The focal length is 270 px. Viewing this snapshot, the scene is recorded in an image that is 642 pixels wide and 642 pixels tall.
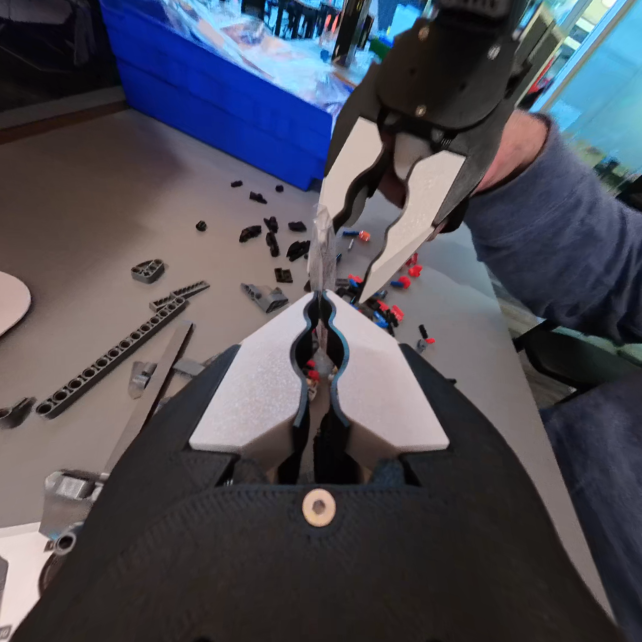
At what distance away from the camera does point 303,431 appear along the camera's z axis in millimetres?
76

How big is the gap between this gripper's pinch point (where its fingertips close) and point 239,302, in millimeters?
108

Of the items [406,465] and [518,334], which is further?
[518,334]

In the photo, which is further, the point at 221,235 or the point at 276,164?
the point at 276,164

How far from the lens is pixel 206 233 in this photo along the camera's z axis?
272 mm

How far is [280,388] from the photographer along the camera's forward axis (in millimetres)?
78

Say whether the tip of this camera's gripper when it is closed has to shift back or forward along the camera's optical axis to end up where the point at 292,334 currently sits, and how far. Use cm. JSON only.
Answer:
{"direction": "back", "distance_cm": 5.2}

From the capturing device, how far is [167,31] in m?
0.292

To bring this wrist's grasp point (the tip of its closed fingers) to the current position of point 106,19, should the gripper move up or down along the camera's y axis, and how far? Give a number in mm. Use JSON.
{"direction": "up", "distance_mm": 319}

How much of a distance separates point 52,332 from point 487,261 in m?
0.384

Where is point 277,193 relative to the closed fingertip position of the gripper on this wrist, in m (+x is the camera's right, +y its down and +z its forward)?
(-0.059, -0.157, 0.213)

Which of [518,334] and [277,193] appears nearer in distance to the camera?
[277,193]

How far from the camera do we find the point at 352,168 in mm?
173

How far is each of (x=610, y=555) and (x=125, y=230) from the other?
465 mm

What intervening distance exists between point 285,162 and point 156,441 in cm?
39.2

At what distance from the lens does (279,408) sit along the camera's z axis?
72mm

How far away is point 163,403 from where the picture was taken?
0.535 feet

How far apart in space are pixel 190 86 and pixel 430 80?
0.318m

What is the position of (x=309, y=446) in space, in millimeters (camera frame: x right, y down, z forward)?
(-8, 85, 182)

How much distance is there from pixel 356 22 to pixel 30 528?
1939mm

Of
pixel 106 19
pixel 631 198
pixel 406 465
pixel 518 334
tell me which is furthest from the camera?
pixel 518 334

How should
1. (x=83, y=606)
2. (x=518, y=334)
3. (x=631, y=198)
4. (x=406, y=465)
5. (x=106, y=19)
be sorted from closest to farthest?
(x=83, y=606), (x=406, y=465), (x=106, y=19), (x=631, y=198), (x=518, y=334)

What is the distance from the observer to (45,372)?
15.5 centimetres

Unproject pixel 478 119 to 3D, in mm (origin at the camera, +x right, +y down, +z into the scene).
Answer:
(87, -110, 147)

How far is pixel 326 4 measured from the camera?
4278mm

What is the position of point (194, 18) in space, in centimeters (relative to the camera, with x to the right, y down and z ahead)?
(-15.1, -35.9, 32.0)

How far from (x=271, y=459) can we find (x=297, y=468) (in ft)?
0.382
